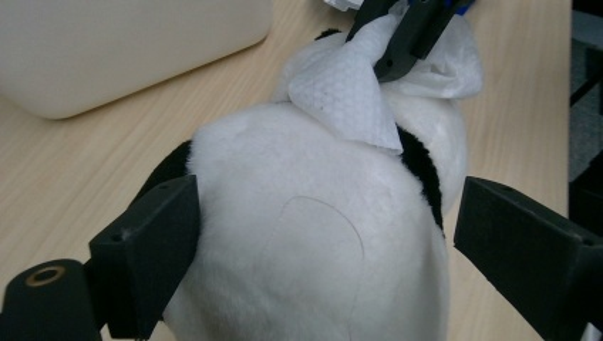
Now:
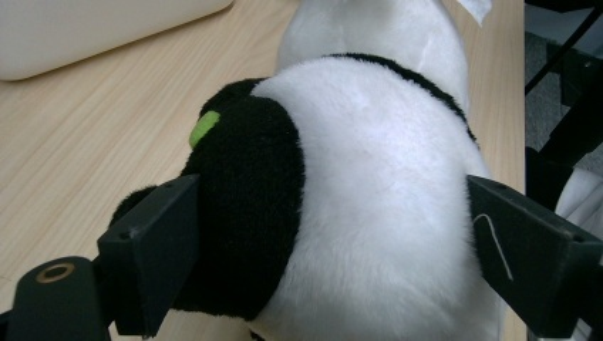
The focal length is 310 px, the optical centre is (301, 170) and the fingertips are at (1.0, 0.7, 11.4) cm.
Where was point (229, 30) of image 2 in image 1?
[263, 64]
